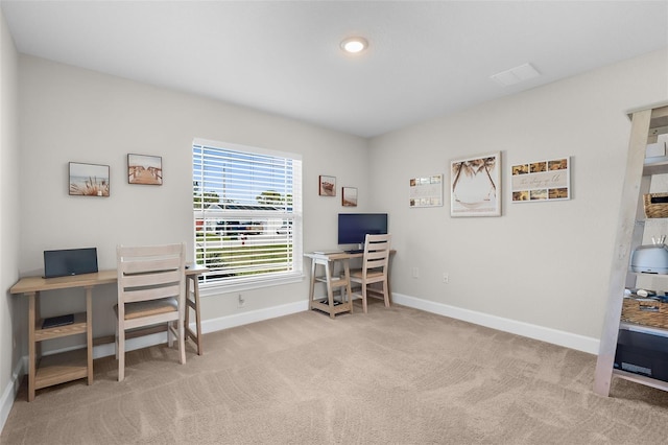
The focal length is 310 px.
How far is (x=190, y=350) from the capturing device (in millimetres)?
2773

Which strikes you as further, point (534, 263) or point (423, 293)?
point (423, 293)

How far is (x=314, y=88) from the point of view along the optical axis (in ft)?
9.82

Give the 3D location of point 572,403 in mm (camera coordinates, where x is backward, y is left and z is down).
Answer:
(-1925, -1476, 1120)

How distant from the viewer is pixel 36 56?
2.41 m

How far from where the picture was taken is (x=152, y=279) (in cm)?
235

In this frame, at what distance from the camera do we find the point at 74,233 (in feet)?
8.34

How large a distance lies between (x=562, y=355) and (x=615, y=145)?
1.79 metres

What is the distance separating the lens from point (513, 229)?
125 inches

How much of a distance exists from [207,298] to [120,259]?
1151 millimetres

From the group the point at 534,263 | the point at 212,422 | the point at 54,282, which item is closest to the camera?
the point at 212,422

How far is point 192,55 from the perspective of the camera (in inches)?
94.3

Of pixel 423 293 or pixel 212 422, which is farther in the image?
pixel 423 293

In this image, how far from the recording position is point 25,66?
2.38 metres

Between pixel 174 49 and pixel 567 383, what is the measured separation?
3.69 meters

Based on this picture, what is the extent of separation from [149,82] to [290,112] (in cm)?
143

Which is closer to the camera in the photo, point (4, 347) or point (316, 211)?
point (4, 347)

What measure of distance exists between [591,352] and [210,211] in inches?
148

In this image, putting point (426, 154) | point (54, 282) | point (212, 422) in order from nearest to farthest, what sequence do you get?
1. point (212, 422)
2. point (54, 282)
3. point (426, 154)

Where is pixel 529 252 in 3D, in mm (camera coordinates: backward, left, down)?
(-3055, -1922, 292)

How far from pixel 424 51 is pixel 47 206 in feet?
10.4

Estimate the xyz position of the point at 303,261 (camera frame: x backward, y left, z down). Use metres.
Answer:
(-4.02, 0.40, 0.51)

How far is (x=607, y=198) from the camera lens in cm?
258
